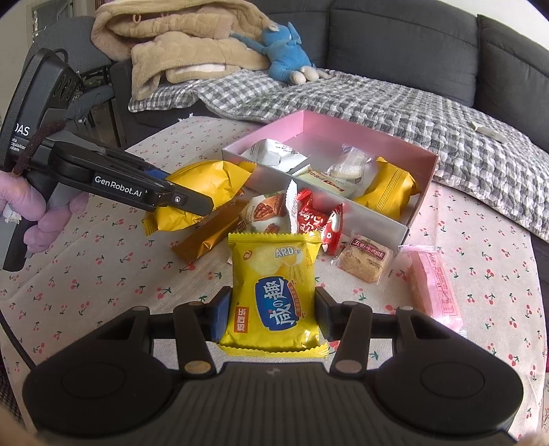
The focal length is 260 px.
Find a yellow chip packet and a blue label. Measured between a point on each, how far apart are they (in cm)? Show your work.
Yellow chip packet: at (387, 194), depth ≈ 25.0 cm
Blue label: at (273, 296), depth ≈ 12.4 cm
Offset across the image ≈ 14.2 cm
Depth offset = 25.0 - 12.4 = 12.6 cm
Total distance = √(offset across the image² + depth offset²) = √(14.2² + 12.6²) = 19.0 cm
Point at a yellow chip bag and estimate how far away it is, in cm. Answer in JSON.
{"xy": [271, 313], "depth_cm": 12.0}
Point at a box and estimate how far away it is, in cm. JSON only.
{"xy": [317, 135], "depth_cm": 43.0}
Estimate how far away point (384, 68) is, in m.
0.659
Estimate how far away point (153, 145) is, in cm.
47.2
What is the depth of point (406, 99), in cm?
52.7
